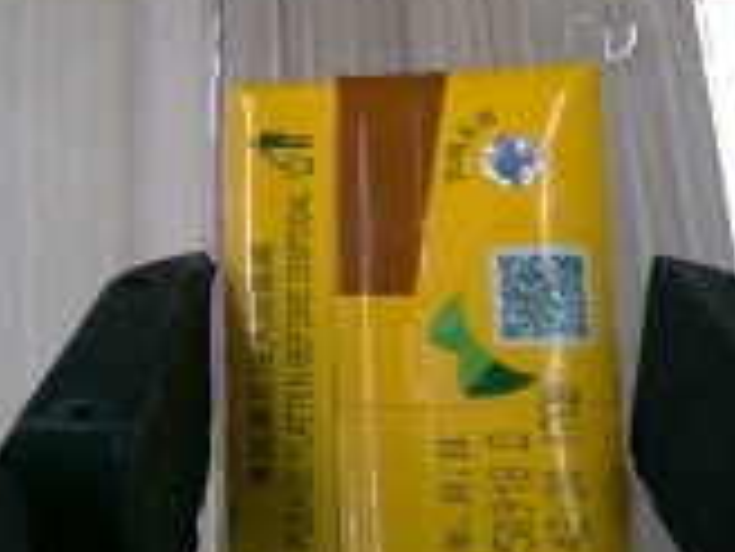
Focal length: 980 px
What is the direct line distance between the spot at [329, 20] and the carton at [414, 392]?
A. 165 mm
B. 344 mm
-> A.
What is the direct line distance between the spot at [132, 2] and the spot at [185, 38]?
-> 17 mm
What is the direct line distance between the spot at [306, 258] and the spot at [436, 231]?
-> 12 mm
What is the direct line distance between the spot at [293, 437] and the spot at [347, 433]?
-> 5 mm
Depth-wise, the spot at [185, 38] or the spot at [347, 433]: which comes first?
A. the spot at [185, 38]
B. the spot at [347, 433]
-> B.
Find the depth of the carton at [414, 392].
A. 54 mm
B. 125 mm
C. 82 mm
D. 188 mm
-> C.
The spot at [329, 20] — depth?
A. 231 mm
B. 330 mm
-> A.
please estimate depth for the spot at [132, 2]
A. 235 mm
B. 114 mm
-> A.
